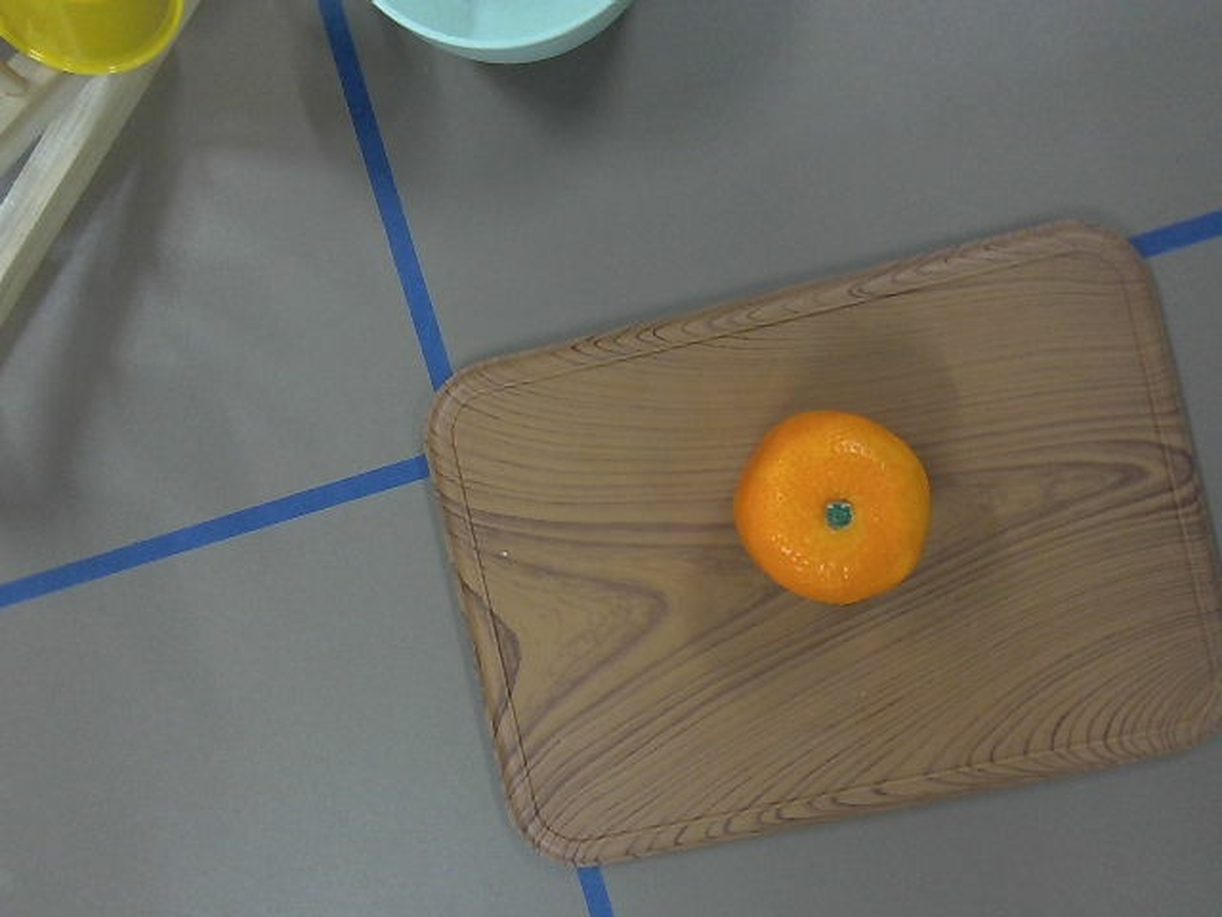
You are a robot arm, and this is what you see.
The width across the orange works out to 0.068 m.
